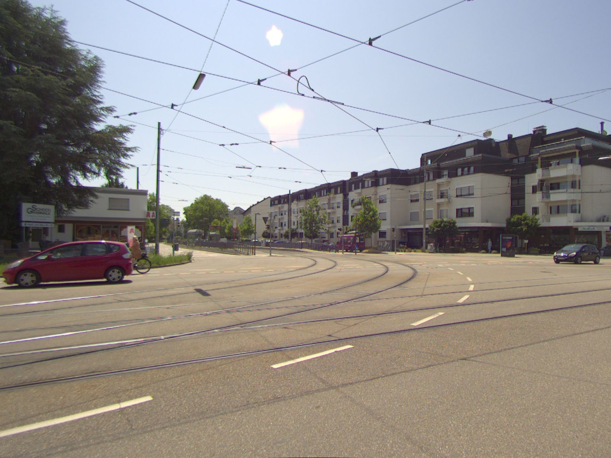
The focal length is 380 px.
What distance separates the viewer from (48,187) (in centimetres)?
3006

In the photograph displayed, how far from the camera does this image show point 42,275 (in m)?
12.7

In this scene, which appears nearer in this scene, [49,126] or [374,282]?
[374,282]

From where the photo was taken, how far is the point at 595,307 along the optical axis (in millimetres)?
8423

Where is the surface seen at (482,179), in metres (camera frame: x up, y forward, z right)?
(6.23, 48.89, 23.29)

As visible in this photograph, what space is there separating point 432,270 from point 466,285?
19.5 ft

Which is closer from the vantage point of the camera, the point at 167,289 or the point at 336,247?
the point at 167,289

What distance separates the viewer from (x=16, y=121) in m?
28.0

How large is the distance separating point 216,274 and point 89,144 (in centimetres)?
2012

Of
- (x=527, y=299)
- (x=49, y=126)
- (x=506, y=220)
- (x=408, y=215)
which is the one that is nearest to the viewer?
(x=527, y=299)

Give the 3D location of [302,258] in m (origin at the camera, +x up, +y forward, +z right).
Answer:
(-2.07, 26.87, -0.18)

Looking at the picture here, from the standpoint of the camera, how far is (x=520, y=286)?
40.0 ft

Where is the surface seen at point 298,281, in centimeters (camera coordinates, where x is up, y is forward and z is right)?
(-177, 1331, -24)

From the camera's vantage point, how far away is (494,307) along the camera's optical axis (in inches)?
336

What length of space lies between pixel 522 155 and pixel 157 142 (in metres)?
45.0

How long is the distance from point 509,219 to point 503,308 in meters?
41.8

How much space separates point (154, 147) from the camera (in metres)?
34.2

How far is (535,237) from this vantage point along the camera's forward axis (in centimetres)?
4772

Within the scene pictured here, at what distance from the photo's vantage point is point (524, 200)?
4906cm

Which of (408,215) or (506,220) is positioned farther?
(408,215)

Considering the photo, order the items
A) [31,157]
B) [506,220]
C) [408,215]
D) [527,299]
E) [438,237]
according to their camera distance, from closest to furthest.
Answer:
1. [527,299]
2. [31,157]
3. [506,220]
4. [438,237]
5. [408,215]

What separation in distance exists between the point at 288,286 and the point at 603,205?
48584 millimetres

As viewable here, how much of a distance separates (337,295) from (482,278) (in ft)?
24.7
